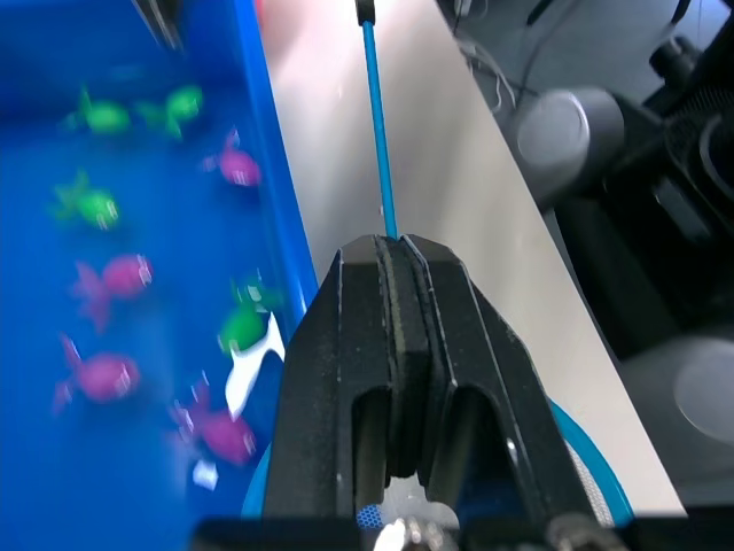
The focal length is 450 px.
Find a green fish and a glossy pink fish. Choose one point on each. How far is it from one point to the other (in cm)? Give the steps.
Green fish: pixel (95, 206), depth ≈ 22.8 cm
Glossy pink fish: pixel (227, 436), depth ≈ 19.3 cm
Gap across the image ≈ 13.0 cm
Depth gap = 22.8 - 19.3 = 3.5 cm
Total distance = sqrt(gap across the image^2 + depth gap^2) = sqrt(13.0^2 + 3.5^2) = 13.5 cm
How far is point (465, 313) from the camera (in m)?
0.065
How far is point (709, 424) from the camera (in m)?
0.310
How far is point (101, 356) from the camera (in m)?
0.207
